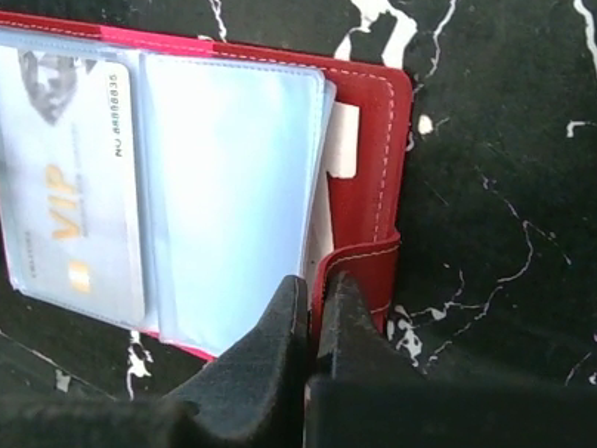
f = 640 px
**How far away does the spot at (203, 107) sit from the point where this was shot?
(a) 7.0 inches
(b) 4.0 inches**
a

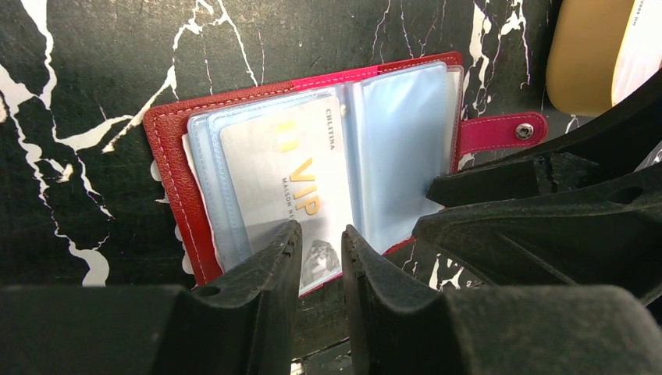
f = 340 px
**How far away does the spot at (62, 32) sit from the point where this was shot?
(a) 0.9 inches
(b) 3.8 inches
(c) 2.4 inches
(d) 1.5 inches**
b

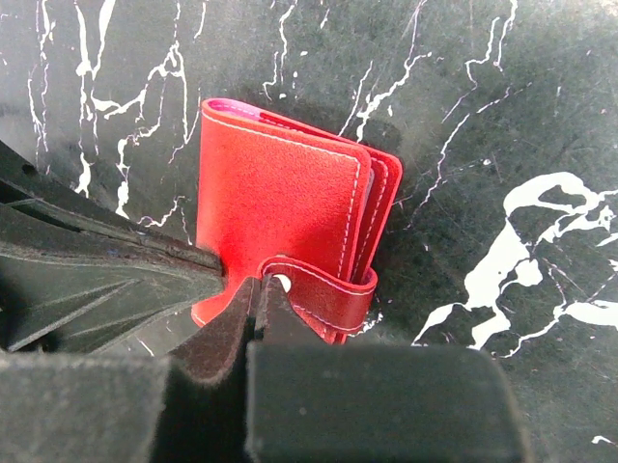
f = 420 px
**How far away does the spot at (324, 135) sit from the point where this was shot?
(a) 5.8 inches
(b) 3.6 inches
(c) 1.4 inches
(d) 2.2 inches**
a

